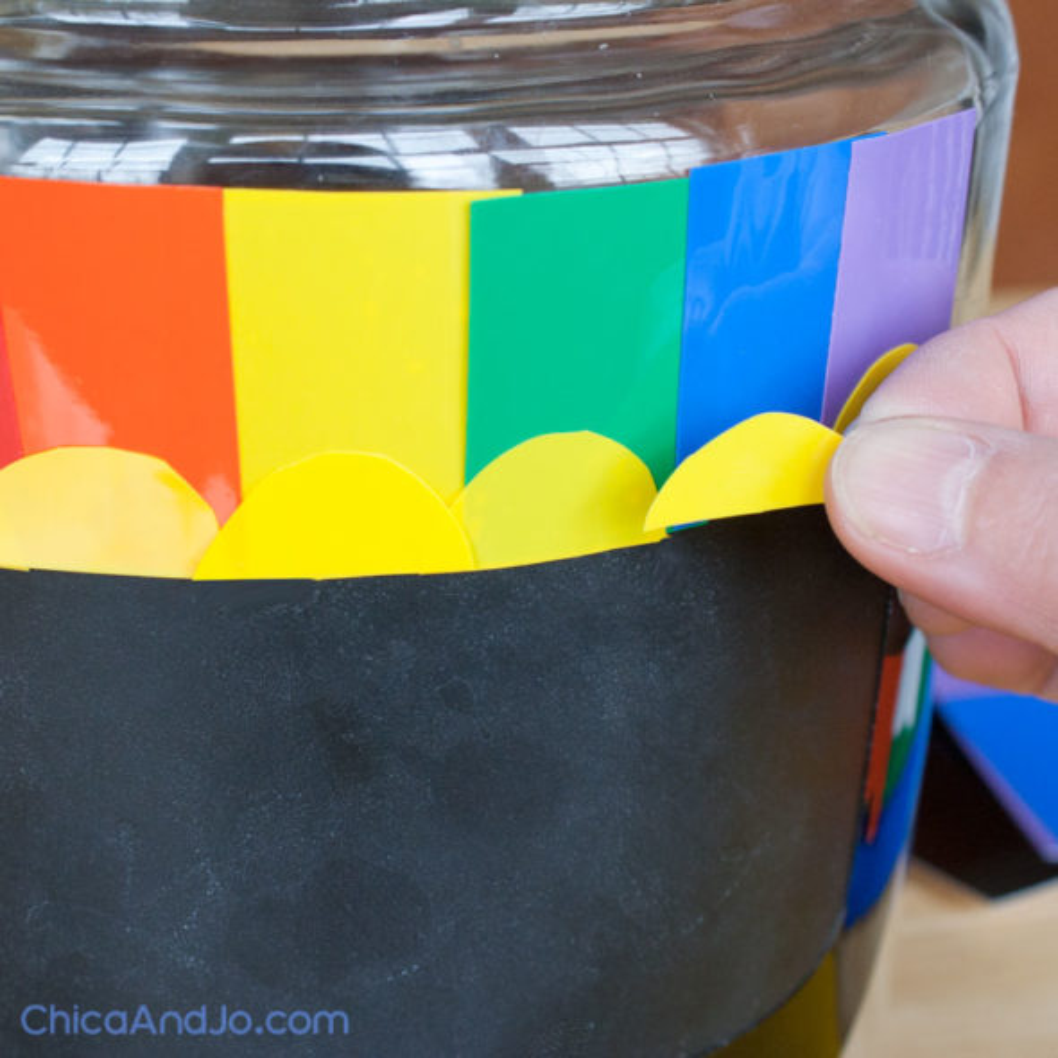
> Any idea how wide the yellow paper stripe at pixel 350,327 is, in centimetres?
2.5 centimetres
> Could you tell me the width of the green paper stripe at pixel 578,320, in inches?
1.0 inches
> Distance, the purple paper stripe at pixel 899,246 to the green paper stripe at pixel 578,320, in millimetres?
43 millimetres
